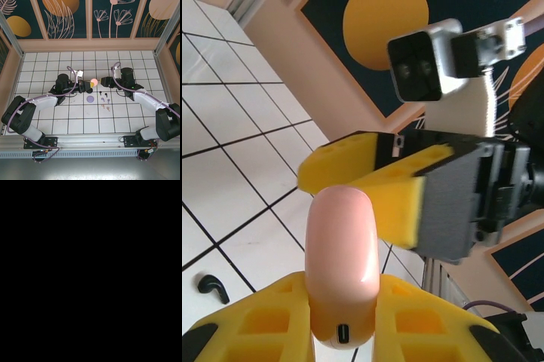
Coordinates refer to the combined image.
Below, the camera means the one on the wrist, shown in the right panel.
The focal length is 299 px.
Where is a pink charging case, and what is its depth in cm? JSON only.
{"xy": [340, 264], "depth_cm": 7.3}
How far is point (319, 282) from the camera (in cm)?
7.3
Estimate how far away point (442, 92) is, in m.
0.163
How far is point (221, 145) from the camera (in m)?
0.383
